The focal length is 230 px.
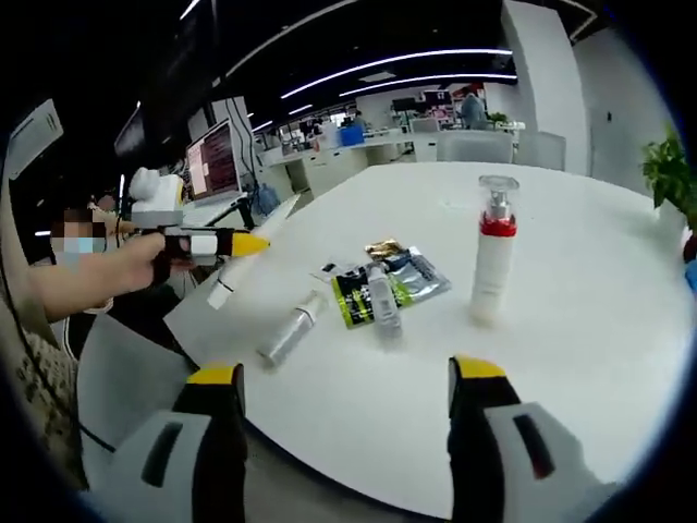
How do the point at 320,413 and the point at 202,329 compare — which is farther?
the point at 202,329

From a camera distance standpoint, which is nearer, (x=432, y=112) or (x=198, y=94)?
(x=198, y=94)

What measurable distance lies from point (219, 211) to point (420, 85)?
20.211ft

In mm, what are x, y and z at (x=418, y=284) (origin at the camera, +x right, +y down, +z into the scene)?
(106, 35, 320)

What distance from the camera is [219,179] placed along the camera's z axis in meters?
0.601

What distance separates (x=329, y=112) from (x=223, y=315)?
5962 millimetres

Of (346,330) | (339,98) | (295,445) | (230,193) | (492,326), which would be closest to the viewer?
(295,445)

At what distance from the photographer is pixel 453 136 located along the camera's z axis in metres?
1.013

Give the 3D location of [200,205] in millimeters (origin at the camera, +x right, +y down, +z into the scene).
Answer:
(-524, -201, 691)

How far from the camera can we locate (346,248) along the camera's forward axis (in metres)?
0.465

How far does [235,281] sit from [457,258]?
33.8 centimetres

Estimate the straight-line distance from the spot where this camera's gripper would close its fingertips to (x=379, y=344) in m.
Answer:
0.137

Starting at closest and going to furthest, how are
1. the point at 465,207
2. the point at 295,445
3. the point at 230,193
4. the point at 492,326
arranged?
the point at 295,445
the point at 492,326
the point at 465,207
the point at 230,193

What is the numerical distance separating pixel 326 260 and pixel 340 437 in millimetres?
323

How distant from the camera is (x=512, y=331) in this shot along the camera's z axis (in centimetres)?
20.8

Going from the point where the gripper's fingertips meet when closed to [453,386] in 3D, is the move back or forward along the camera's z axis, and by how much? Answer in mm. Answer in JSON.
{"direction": "back", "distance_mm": 43}

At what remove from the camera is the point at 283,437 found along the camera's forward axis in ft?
0.572

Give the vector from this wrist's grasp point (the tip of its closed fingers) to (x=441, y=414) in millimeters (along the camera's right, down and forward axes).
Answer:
(78, 87, 36)

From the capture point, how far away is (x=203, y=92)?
1.138 feet

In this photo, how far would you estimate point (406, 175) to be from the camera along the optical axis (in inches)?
33.78

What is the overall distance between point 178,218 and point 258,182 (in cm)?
378.5

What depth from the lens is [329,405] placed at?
20.1cm

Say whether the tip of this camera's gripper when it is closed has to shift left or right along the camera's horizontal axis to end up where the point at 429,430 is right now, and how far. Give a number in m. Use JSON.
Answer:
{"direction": "right", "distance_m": 0.064}

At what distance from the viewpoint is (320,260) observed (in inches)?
17.65

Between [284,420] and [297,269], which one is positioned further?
[297,269]

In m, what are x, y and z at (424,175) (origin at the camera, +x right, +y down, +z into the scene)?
(0.303, -0.328, 0.805)

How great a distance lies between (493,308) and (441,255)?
16.6cm
